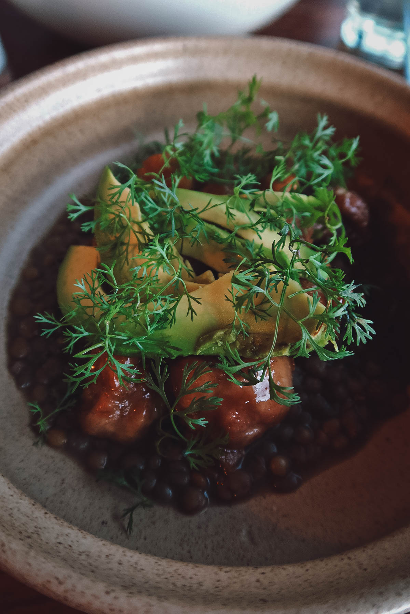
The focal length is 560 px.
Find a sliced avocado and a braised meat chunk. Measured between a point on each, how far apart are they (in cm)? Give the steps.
Sliced avocado: at (205, 317), depth ≈ 17.3 cm
Braised meat chunk: at (238, 401), depth ≈ 18.1 cm
Difference in the image plane ≈ 2.9 cm
Depth difference = 18.1 − 17.3 = 0.8 cm
Distance = √(difference in the image plane² + depth difference²) = √(2.9² + 0.8²) = 3.0 cm
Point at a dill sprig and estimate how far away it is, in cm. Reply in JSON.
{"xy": [189, 413], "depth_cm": 17.6}
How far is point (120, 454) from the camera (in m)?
0.186
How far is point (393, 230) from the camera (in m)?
0.228
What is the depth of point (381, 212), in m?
0.233
